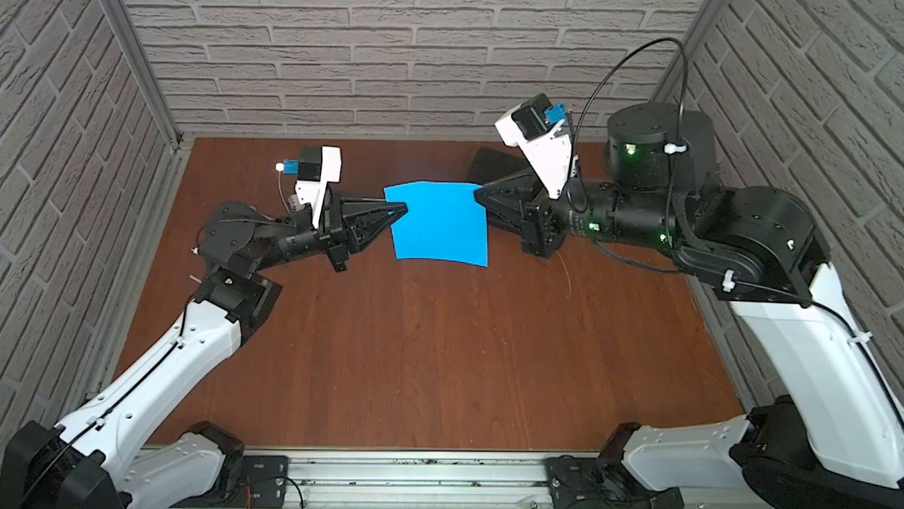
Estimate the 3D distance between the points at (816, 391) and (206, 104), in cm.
117.1
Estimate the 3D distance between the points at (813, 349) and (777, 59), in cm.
67.9
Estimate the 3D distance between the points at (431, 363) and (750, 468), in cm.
50.0
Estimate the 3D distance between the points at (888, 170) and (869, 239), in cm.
9.7
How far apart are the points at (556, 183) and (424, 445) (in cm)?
54.8
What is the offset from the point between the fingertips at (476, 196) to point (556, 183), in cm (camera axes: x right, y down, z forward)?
6.1, -1.5, -8.2
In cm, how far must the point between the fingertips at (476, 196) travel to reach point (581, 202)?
13.0
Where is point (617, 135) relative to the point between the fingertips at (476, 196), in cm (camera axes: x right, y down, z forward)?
7.7, -5.2, -17.0
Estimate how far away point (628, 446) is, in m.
0.652
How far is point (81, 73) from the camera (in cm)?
89.2
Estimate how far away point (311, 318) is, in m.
0.934
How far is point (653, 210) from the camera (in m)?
0.406
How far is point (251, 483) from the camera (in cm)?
75.1
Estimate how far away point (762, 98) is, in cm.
85.6
